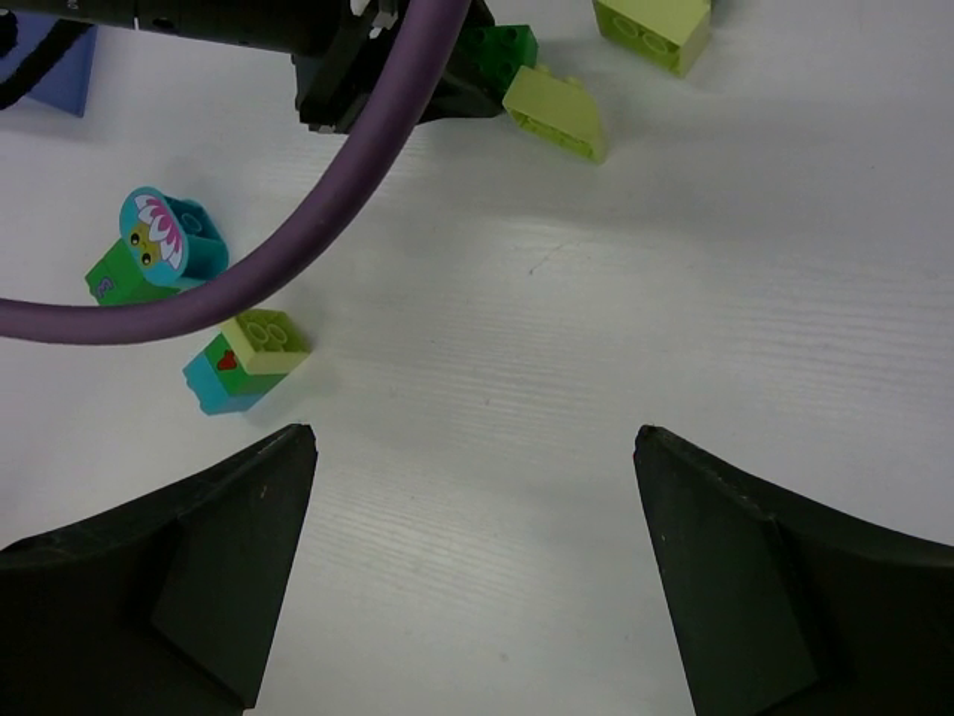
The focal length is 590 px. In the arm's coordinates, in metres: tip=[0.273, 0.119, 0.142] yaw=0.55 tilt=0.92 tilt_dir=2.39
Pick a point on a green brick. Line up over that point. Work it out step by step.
Green brick: at (667, 30)
Going straight down, the gripper lands at: (573, 402)
Error right in the image ≈ 0.045 m
Error up in the image ≈ 0.156 m
Image right, in the arm's axes = (cos(yaw), sin(yaw)) = (cos(0.55), sin(0.55)) = (0.853, 0.523)
Image up, in the arm's axes = (-sin(yaw), cos(yaw)) = (-0.523, 0.853)
Move = error right * image right + error up * image up = 0.045 * (0.853, 0.523) + 0.156 * (-0.523, 0.853) = (-0.043, 0.157) m
New position = tip + move = (0.273, 0.119) + (-0.043, 0.157) = (0.230, 0.276) m
Length of the move = sqrt((-0.043)^2 + 0.157^2) = 0.163 m
Already lined up (within 0.02 m)? 0.163 >= 0.02, so no
